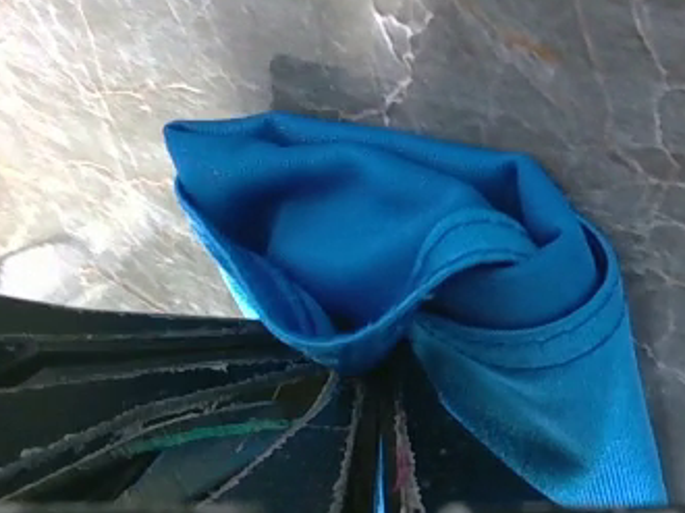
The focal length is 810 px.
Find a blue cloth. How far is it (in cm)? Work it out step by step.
Position in the image: (362, 237)
Opposite edges: (189, 122), (640, 387)
Size in the image = sqrt((640 - 189)^2 + (387 - 122)^2) = 523 px
Actual size ≈ 8.3 cm
Depth = focal length * actual size / size in the image = 810 * 8.3 / 523 = 12.9 cm
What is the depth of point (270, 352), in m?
0.129
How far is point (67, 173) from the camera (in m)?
0.218
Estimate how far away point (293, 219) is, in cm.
12.7
